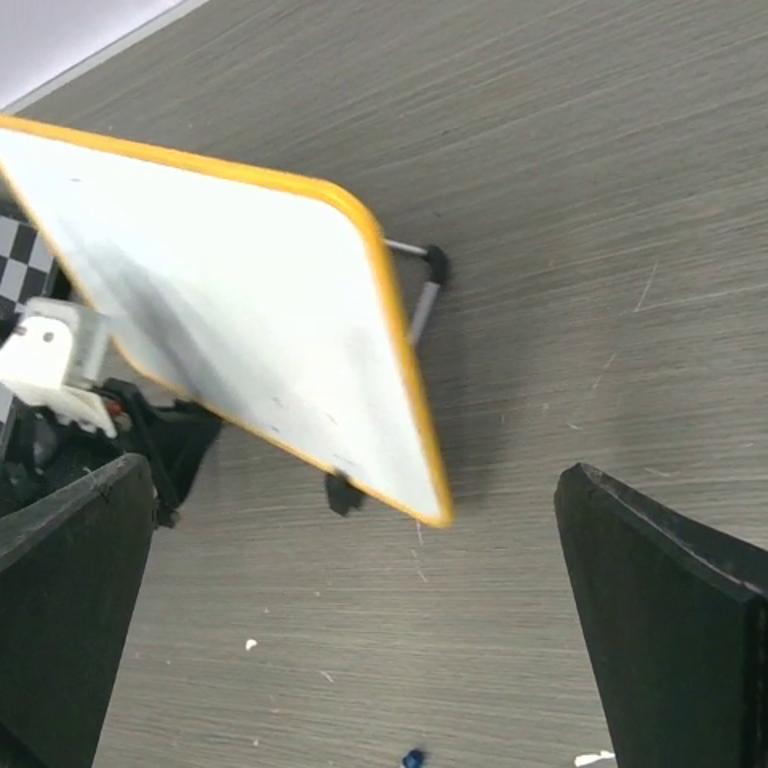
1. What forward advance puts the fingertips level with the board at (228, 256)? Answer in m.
0.159 meters
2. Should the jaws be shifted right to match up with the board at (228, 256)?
Nope
